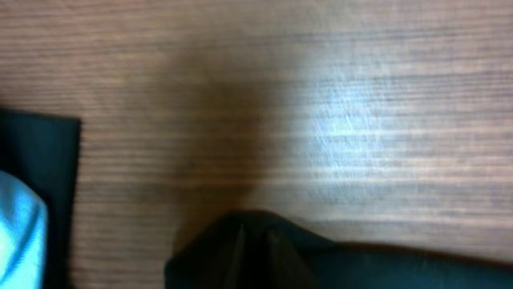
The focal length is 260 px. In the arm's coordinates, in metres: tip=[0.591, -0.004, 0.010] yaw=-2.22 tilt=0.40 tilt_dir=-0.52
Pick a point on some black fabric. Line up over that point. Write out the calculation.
Black fabric: pixel (38, 137)
Spot straight below the gripper: (256, 229)
Offset right in the picture: about -0.086 m
Offset up in the picture: about 0.035 m
Picture right, in the arm's axes = (cos(yaw), sin(yaw)) = (cos(-2.22), sin(-2.22)) = (-0.605, -0.797)
Picture up, in the arm's axes = (-sin(yaw), cos(yaw)) = (0.797, -0.605)
Move = offset right * picture right + offset up * picture up = -0.086 * (-0.605, -0.797) + 0.035 * (0.797, -0.605) = (0.080, 0.047) m
Target = tip + move = (0.591, -0.004) + (0.080, 0.047) = (0.671, 0.043) m
Length of the move = sqrt(0.080^2 + 0.047^2) = 0.093 m
Lined up to begin with (within 0.02 m)? 0.093 >= 0.02, so no
